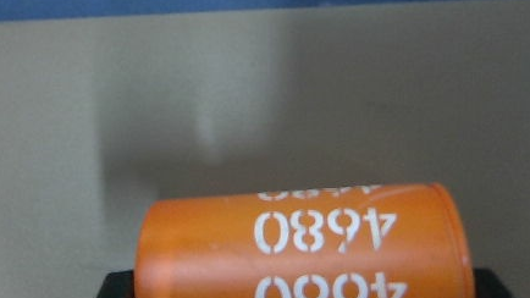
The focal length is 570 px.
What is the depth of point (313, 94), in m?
0.174
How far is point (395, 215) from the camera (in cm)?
13.9
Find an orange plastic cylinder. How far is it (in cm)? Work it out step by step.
Location: (338, 277)
Endpoints: (136, 287), (472, 274)
Apparent span = √((472 - 136)² + (287 - 274)²) = 336 px
Physical span ≈ 7.9 cm
Depth = focal length · physical span / apparent span = 570 · 7.9 / 336 = 13.4 cm
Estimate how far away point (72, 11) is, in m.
0.177
